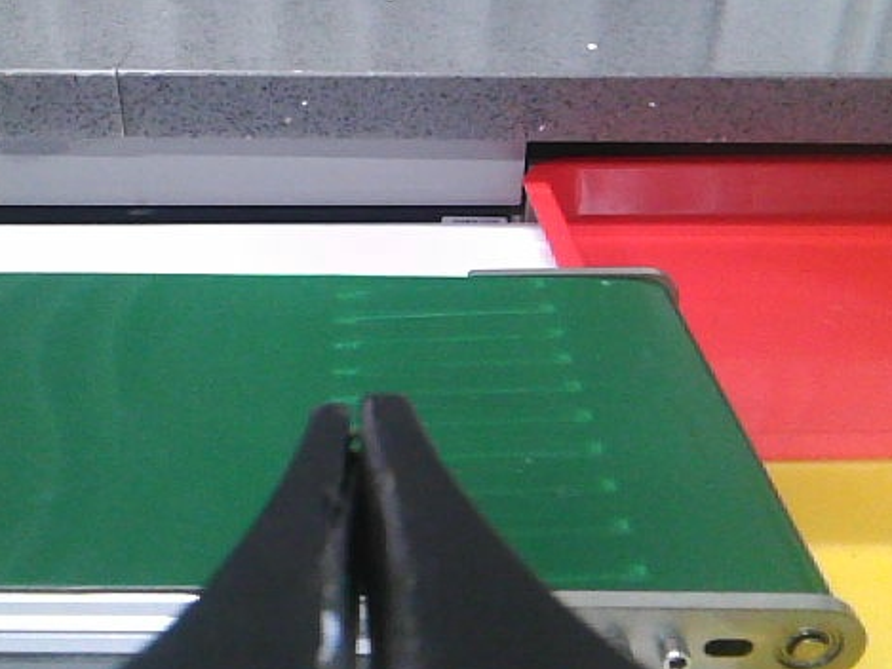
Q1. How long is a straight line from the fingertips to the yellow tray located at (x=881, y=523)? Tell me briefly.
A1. It's 29.0 centimeters.

